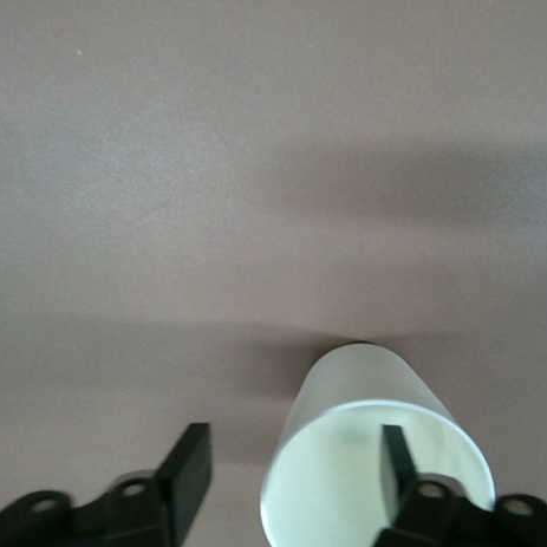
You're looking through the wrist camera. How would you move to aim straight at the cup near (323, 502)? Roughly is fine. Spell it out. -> one centimetre to the right, then three centimetres down
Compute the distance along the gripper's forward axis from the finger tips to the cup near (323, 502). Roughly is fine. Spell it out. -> two centimetres
